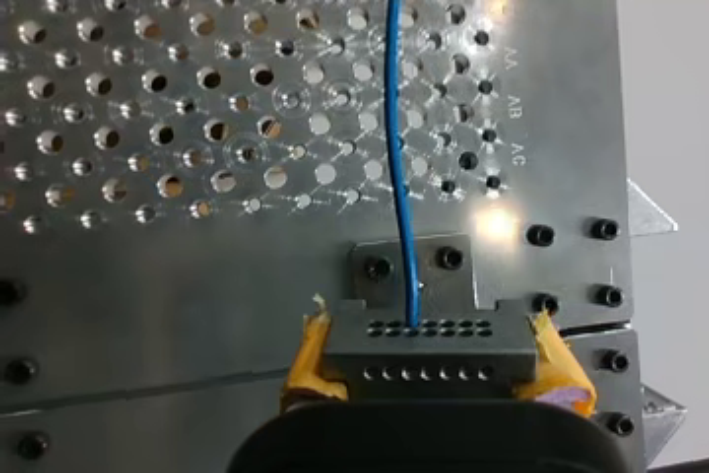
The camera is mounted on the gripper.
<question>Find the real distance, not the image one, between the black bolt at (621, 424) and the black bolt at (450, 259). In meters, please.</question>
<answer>0.112 m.</answer>
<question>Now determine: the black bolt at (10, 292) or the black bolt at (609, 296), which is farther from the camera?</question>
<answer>The black bolt at (609, 296).</answer>
